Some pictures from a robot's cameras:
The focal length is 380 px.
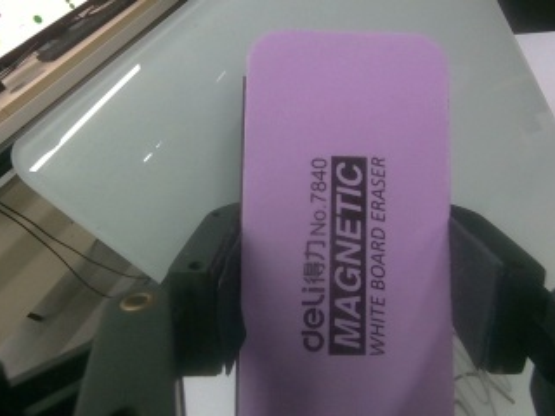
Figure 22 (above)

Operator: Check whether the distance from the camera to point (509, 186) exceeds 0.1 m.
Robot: yep
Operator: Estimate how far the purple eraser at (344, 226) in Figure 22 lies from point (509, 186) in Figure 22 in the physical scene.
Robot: approx. 0.150 m
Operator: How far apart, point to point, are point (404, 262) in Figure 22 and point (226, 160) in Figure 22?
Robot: approx. 0.069 m
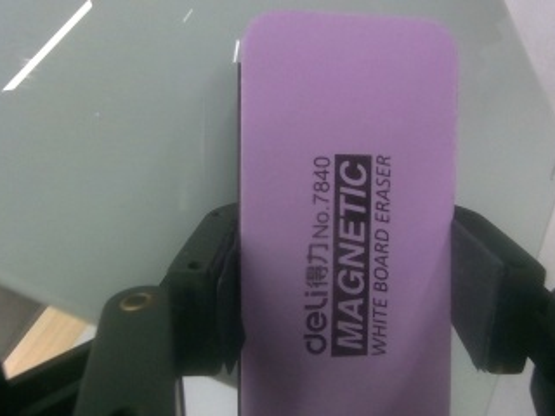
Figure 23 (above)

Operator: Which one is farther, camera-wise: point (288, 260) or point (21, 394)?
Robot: point (288, 260)
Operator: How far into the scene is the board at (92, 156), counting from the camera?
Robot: approx. 0.096 m
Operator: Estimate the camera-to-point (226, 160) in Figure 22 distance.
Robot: approx. 0.127 m
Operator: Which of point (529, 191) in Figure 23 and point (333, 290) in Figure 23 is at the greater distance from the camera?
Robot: point (529, 191) in Figure 23
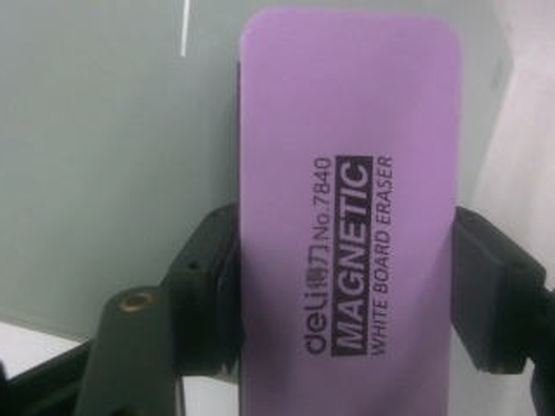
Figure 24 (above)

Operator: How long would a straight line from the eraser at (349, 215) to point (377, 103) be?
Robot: approx. 0.025 m
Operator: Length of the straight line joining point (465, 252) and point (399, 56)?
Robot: approx. 0.044 m
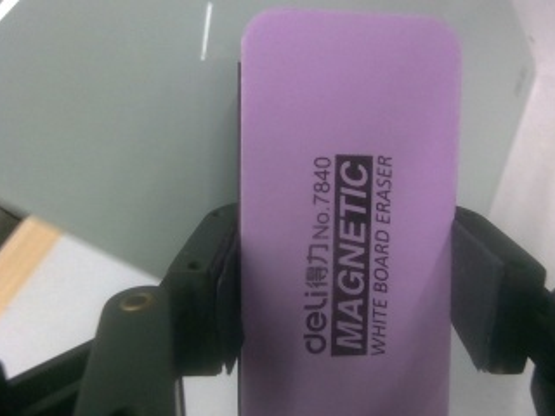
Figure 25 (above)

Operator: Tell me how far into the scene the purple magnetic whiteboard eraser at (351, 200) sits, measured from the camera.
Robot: approx. 0.083 m
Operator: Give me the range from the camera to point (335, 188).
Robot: approx. 0.083 m
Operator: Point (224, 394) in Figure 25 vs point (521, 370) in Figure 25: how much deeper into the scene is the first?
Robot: approx. 0.135 m
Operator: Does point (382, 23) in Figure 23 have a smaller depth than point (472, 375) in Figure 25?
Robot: yep
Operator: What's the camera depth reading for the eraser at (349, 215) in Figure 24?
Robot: approx. 0.081 m
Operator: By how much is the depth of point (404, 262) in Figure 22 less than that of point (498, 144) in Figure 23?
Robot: 0.096 m
